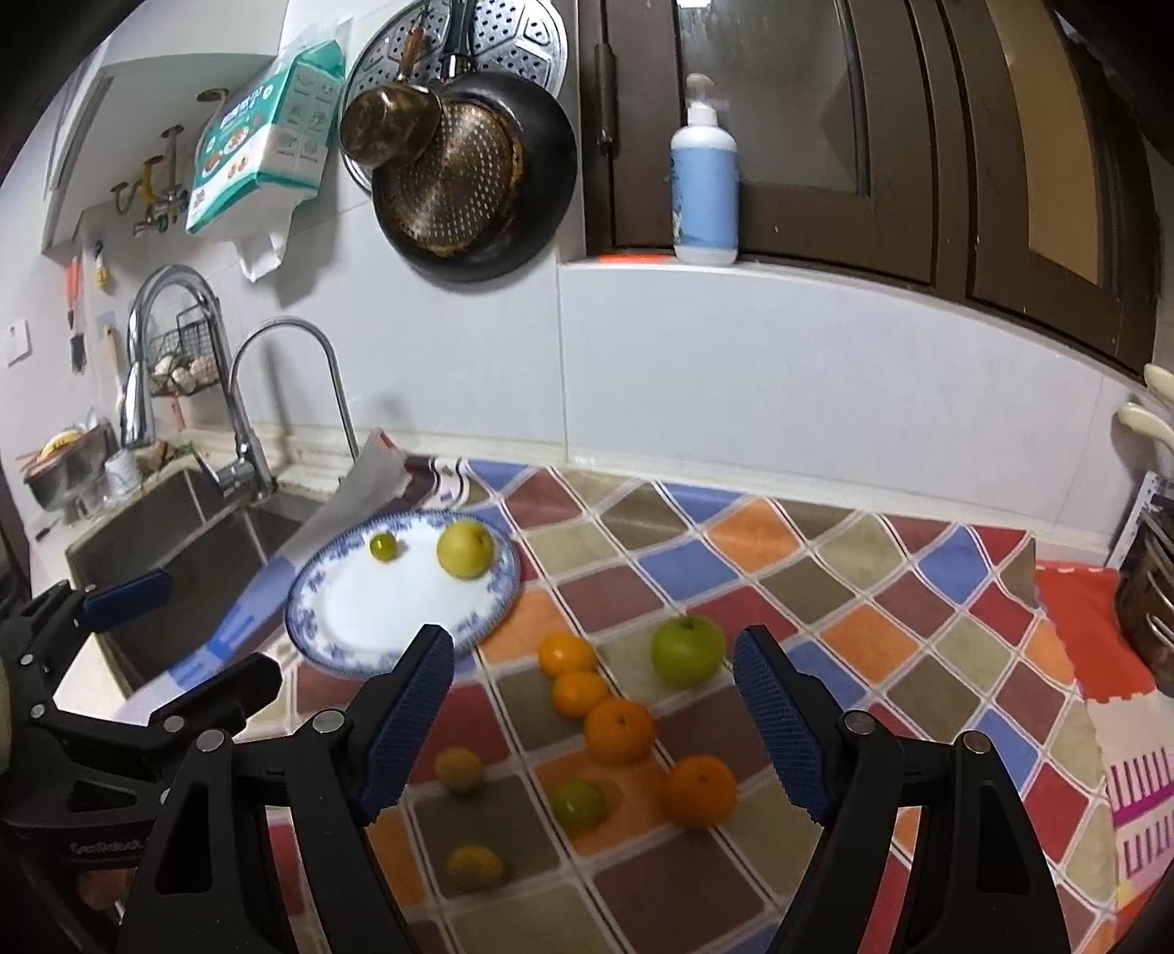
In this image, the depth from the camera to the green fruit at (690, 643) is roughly 10.5 in.
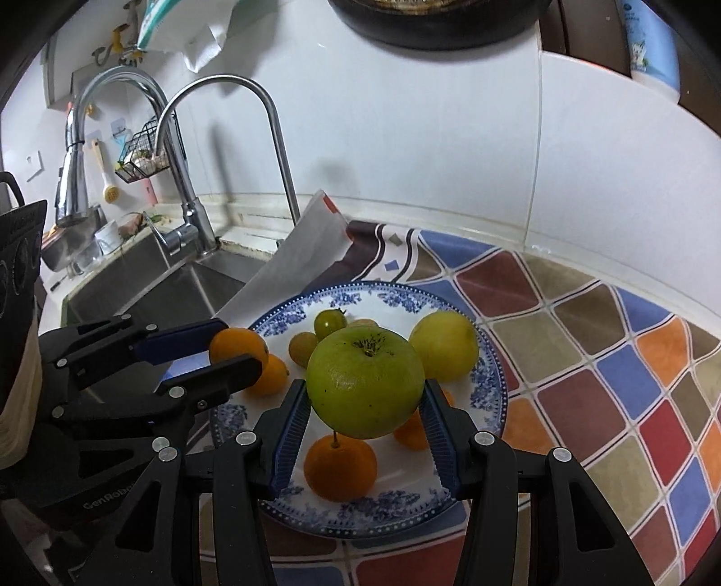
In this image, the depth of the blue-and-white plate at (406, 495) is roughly 5.1 in.
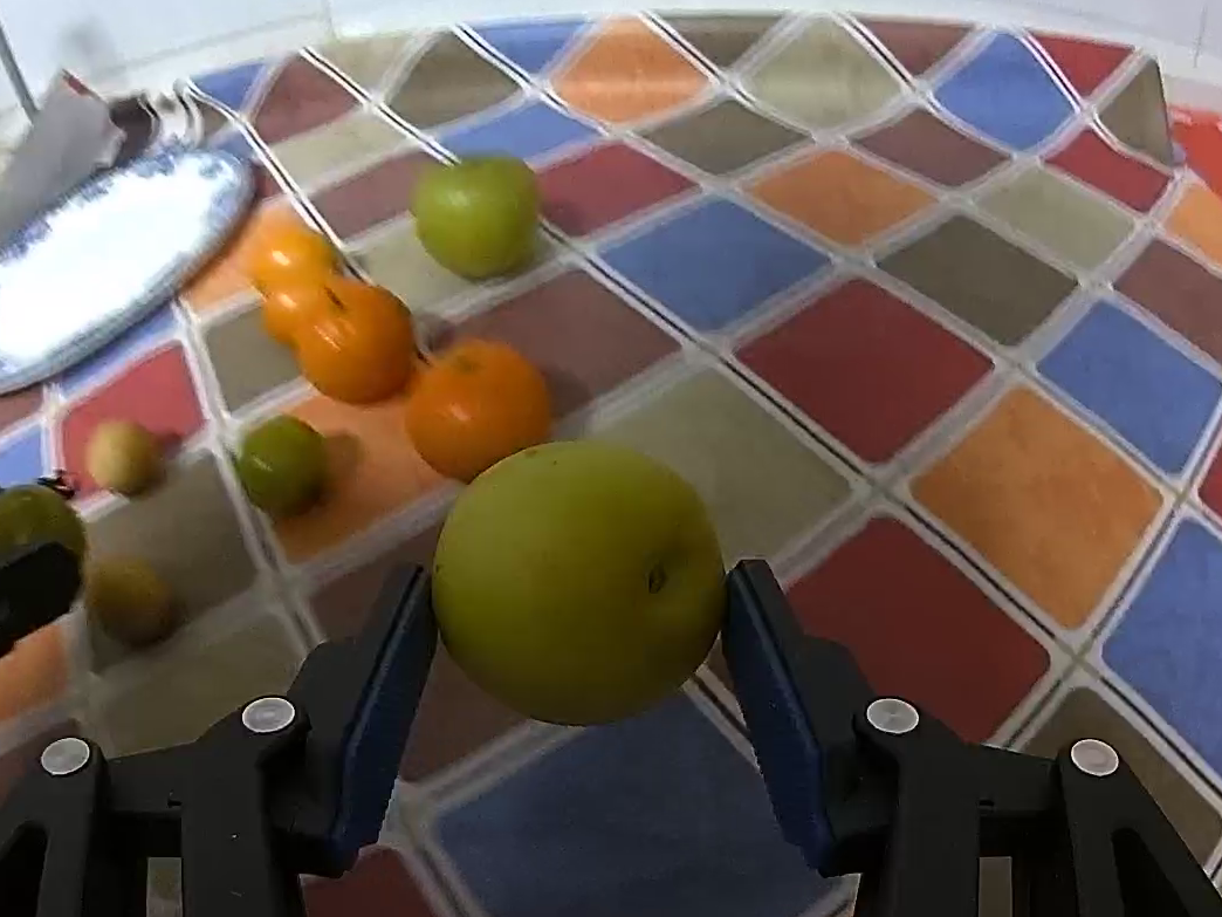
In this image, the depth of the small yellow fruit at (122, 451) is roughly 8.3 in.
